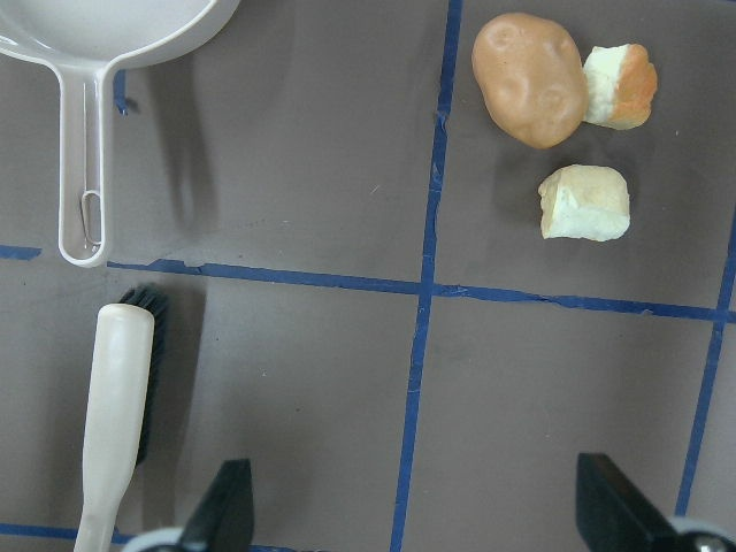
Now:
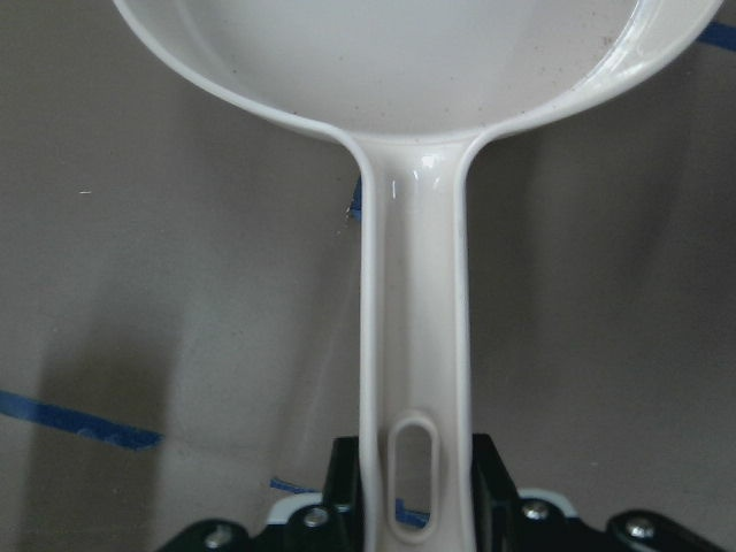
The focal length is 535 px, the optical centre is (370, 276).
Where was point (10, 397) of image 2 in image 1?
out of view
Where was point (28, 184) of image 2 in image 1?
out of view
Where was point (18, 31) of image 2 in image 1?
out of view
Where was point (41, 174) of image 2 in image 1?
out of view
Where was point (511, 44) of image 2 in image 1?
out of view
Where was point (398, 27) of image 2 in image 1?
out of view
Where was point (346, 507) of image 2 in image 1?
on the gripper
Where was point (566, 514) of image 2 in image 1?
on the gripper
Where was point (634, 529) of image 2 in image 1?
on the gripper
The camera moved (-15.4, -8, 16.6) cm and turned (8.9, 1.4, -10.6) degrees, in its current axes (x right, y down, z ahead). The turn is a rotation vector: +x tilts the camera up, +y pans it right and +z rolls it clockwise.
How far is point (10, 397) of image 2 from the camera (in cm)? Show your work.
Same point in image 1: out of view, so can't triangulate
Estimated depth ~ 24.4 cm
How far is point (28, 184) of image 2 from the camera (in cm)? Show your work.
Same point in image 1: out of view, so can't triangulate
Estimated depth ~ 24.4 cm
